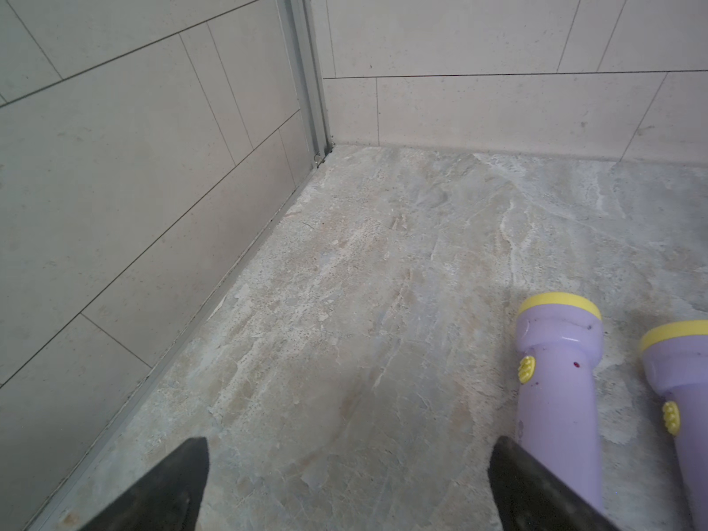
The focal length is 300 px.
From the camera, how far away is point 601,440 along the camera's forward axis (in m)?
0.17

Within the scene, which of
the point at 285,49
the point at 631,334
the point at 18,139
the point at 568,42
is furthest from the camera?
the point at 285,49

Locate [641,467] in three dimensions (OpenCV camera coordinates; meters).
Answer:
(0.155, 0.102, 0.158)

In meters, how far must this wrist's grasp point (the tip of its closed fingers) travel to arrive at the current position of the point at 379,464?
0.10

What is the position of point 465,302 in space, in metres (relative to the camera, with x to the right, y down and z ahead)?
(0.090, 0.029, 0.242)

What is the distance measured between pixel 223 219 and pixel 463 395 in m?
0.29

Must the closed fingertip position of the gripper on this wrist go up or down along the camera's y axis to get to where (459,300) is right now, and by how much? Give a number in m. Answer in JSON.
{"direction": "up", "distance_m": 0.027}

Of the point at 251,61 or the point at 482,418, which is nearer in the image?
the point at 482,418

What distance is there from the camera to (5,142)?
0.18 metres

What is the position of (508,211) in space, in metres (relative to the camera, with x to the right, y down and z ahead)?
(0.156, -0.050, 0.306)

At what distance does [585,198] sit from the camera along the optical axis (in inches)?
12.03

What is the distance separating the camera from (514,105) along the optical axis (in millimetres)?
384

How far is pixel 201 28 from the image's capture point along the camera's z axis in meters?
0.28

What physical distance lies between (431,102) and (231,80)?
0.26 metres

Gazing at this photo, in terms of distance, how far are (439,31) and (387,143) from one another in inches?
5.57

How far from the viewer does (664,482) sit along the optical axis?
15.3 centimetres

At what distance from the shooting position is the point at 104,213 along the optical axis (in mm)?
229

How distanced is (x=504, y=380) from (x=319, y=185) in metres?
0.30

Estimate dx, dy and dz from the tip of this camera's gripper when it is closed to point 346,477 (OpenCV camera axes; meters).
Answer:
(-0.003, 0.065, 0.081)

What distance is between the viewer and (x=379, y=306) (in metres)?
0.25

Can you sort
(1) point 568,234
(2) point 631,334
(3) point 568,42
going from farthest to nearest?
(3) point 568,42 > (1) point 568,234 > (2) point 631,334

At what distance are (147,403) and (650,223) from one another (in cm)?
44.6

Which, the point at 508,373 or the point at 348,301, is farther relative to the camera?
the point at 348,301

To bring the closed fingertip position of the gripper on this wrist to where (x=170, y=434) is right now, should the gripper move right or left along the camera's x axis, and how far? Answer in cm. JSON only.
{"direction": "left", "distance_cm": 13.0}

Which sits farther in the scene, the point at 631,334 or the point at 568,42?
the point at 568,42

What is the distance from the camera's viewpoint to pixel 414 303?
0.25 m

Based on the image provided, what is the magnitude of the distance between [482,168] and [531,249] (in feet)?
0.44
